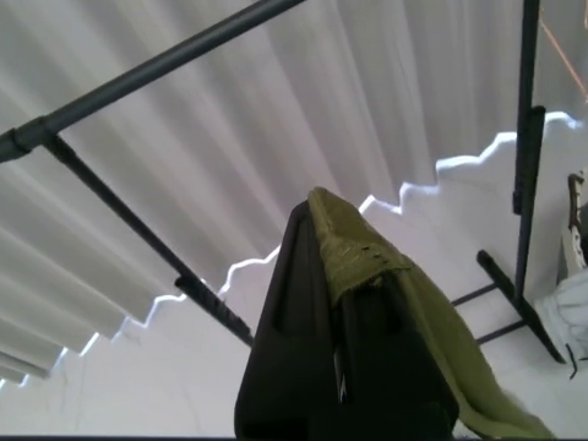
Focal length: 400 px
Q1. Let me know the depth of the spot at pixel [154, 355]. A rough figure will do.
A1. I'd say 1.6 metres.

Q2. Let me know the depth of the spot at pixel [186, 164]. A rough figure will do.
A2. I'd say 1.3 metres.

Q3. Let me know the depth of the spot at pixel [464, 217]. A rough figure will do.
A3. I'd say 1.5 metres.

